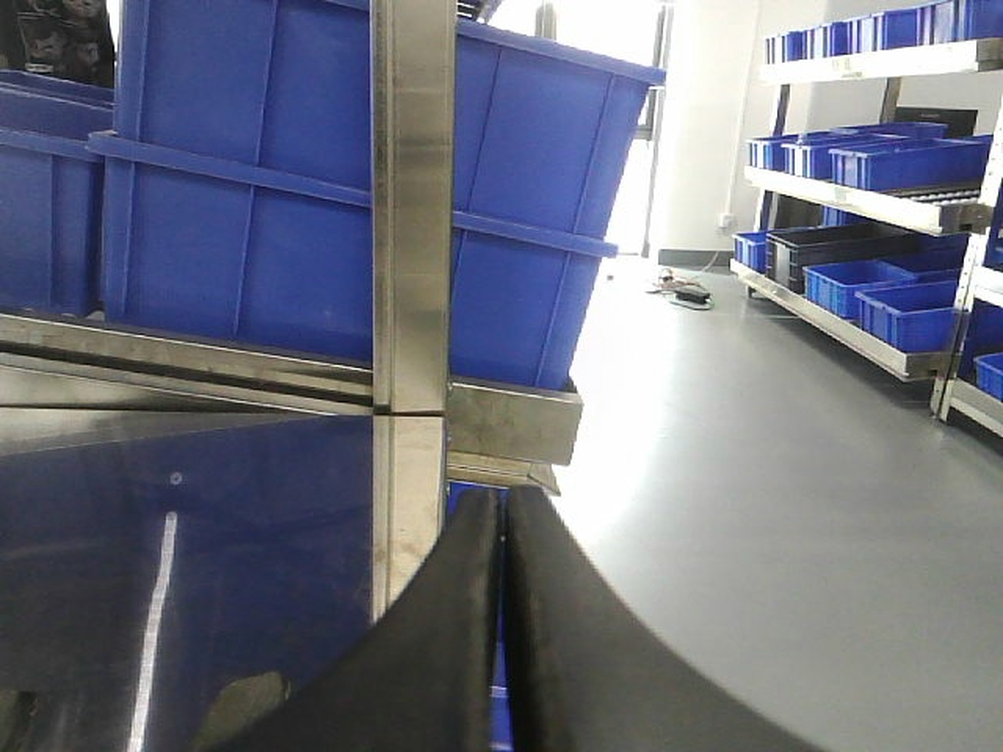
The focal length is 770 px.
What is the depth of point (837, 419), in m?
3.056
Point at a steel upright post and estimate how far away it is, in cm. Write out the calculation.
Position in the image: (409, 204)
Edge pixels: (373, 310), (448, 310)
Size in the image = 448 − 373 = 75 px
Actual size ≈ 6.3 cm
Distance = focal length × actual size / size in the image = 770 × 6.3 / 75 = 64.7 cm
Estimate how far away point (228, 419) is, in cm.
64.0
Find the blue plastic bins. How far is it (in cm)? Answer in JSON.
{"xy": [251, 204], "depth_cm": 70.1}
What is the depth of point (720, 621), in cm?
186.6
